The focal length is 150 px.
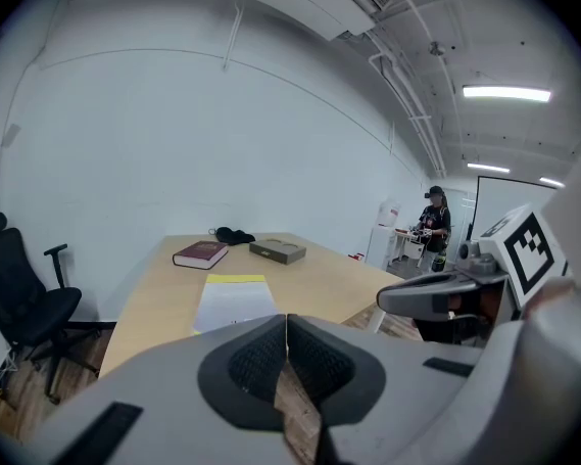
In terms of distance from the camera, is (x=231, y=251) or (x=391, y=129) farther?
(x=391, y=129)

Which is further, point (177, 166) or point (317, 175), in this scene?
point (317, 175)

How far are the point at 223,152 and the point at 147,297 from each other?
0.991 m

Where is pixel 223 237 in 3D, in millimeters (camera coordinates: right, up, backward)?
(-424, -30, -919)

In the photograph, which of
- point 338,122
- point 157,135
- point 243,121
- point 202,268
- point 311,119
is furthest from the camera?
point 338,122

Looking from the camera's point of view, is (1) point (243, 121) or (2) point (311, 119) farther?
(2) point (311, 119)

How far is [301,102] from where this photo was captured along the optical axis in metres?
1.195

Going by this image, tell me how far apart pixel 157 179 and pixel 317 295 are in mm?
1100

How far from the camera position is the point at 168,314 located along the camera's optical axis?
10.48 inches

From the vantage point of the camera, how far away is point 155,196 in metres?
0.771

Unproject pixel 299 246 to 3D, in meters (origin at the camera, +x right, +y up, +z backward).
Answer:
(0.048, -0.074, -0.795)

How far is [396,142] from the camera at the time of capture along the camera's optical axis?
231.3 cm

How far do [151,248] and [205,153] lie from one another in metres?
0.738

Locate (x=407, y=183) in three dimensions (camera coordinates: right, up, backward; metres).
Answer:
(2.557, 1.089, -2.870)

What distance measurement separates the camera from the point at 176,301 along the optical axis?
1.026 ft

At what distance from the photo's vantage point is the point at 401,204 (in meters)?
2.844

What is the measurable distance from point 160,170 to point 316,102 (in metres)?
1.478

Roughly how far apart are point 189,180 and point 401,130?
12.024 feet

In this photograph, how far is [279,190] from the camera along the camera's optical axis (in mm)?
1272

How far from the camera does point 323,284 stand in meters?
0.522

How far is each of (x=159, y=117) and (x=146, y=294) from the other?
3.500ft

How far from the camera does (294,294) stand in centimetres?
43.7

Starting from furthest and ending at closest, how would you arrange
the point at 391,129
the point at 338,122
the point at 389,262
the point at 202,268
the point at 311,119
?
the point at 389,262, the point at 391,129, the point at 338,122, the point at 311,119, the point at 202,268
